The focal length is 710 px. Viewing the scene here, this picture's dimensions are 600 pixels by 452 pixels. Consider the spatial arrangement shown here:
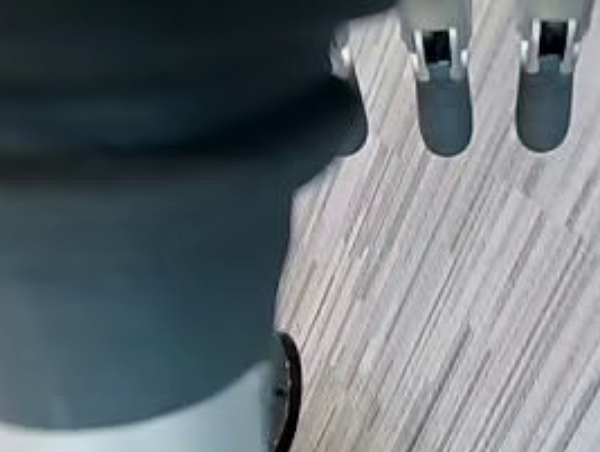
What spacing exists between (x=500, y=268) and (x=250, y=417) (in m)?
0.934

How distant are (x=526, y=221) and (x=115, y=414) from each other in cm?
92.8

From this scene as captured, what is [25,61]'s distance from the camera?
0.163 ft

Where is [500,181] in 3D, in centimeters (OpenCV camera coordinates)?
(29.1, -6.6, 100.2)

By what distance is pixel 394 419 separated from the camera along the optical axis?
1103mm

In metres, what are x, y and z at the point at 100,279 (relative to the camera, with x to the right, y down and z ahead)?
(-0.015, 0.004, 0.056)

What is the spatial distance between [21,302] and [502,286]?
94.2 cm

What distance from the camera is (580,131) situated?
0.878m

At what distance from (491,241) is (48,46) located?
0.983 meters

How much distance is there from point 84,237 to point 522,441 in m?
0.885

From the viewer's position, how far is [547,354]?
2.758 feet

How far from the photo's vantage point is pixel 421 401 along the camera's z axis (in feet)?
3.446

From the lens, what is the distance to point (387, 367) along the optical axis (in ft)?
3.778

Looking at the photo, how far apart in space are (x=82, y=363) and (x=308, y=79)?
0.097 feet

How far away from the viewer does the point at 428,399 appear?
1.034 meters

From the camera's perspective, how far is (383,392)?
1148 millimetres

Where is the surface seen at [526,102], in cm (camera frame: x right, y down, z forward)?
(5.4, -3.0, 16.5)

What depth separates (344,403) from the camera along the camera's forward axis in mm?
1248
